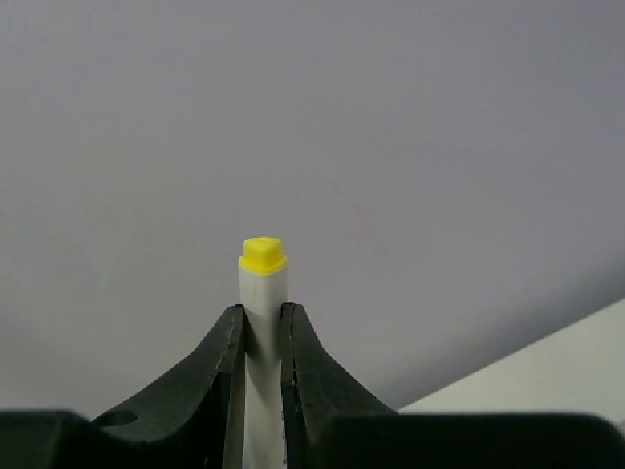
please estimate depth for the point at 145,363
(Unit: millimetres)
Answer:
422 mm
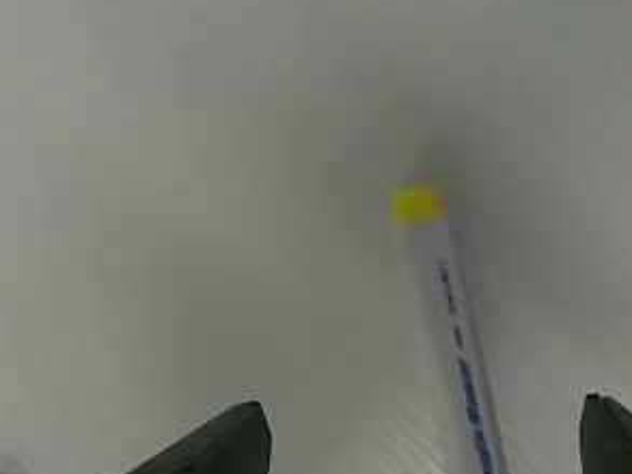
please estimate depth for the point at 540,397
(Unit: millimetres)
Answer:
192 mm
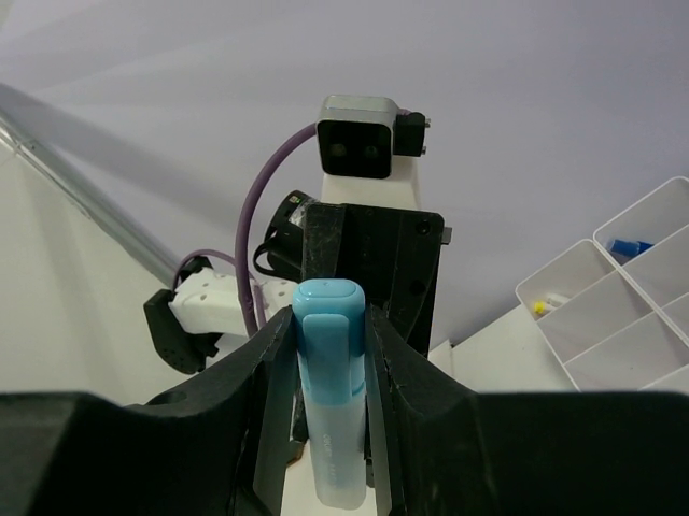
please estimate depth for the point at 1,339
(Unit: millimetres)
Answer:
1043 mm
